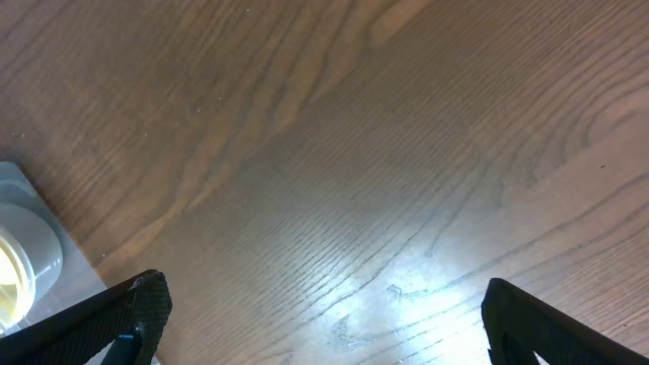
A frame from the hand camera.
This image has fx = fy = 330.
How far is pixel column 382, row 131 from where the picture was taken?
Answer:
28.8 cm
Identify whichever of pixel column 148, row 213 and pixel column 469, row 41 lies farther from the camera.
Answer:
Pixel column 148, row 213
I'd like the distance from the camera to pixel column 419, row 47.
Answer:
27.1 cm
